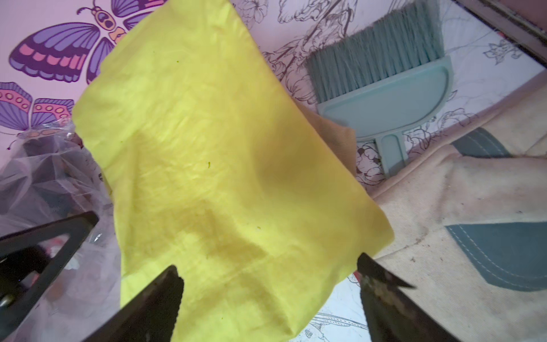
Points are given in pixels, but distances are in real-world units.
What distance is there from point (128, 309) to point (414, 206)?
19.9cm

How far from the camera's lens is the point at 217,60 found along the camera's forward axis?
178 mm

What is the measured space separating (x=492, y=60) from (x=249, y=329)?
0.287 m

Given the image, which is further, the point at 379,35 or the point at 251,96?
the point at 379,35

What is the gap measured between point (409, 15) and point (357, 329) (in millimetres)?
293

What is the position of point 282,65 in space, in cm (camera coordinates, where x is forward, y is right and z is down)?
(25.9, 1.8, -12.8)

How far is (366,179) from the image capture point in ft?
0.650

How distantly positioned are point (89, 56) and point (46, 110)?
17.1cm

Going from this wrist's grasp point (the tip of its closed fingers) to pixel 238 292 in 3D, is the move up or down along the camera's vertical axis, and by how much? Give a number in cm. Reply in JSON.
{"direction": "down", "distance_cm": 4.4}

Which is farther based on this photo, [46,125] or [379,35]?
[46,125]

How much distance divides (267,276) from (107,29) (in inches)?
20.62

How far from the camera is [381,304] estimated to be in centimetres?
7.7

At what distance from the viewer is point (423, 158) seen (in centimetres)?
16.5

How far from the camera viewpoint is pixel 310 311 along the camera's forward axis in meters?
0.139

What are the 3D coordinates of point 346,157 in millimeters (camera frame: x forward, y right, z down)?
(184, 74, -9)

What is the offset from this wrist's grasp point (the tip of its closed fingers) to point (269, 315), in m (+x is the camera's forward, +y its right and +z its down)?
(0.048, 0.000, 0.052)

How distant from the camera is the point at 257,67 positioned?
16.4cm

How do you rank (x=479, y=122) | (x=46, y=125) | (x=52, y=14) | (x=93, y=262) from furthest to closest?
(x=46, y=125) → (x=93, y=262) → (x=52, y=14) → (x=479, y=122)

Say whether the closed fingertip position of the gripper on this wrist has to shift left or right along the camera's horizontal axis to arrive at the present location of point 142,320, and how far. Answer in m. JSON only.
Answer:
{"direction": "left", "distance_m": 0.046}

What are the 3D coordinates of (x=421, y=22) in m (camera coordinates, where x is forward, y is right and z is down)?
(0.180, 0.144, -0.128)

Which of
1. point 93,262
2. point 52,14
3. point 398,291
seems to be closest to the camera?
point 398,291

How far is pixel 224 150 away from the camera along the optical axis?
18.0 cm

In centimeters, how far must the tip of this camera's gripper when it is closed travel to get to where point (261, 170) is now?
8.4

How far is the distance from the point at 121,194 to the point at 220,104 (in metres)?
0.143

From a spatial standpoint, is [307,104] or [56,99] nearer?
[307,104]

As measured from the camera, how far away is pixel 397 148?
185mm

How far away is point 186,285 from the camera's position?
0.164 m
